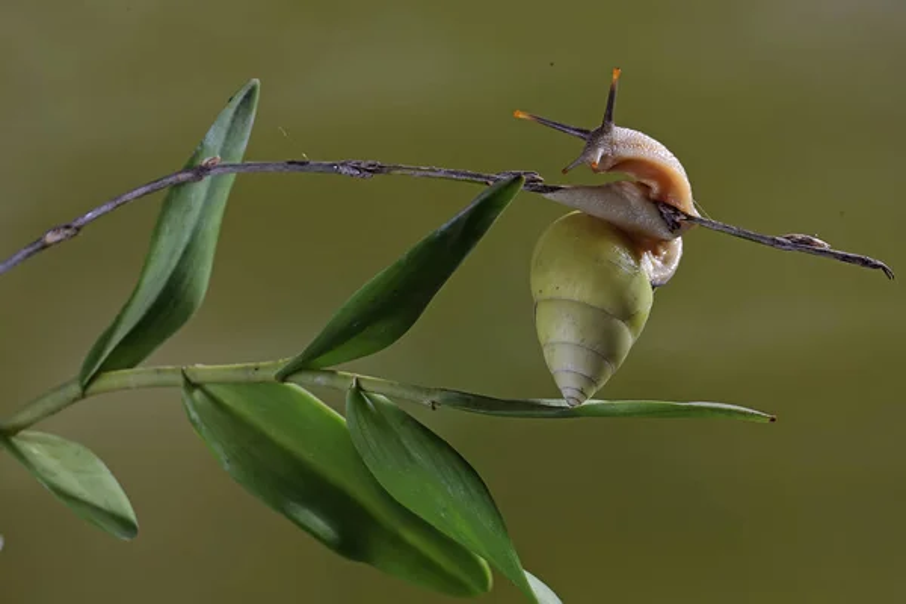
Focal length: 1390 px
Grasp planning: width of the spiral shell near (588,301) (centimeters)?
=> Somewhere near 2.1 centimeters.
Compute the real length of the spiral shell near (588,301). I need it in centimeters.
=> close to 3.4 centimeters
Quick question, how long is the green leaf near (594,408) (centimeters)?
=> It measures roughly 6.3 centimeters.
Kindly provide the distance between the spiral shell near (588,301) and the green leaf near (594,408). I need it in centimeters.
=> I'd say 2.1 centimeters.
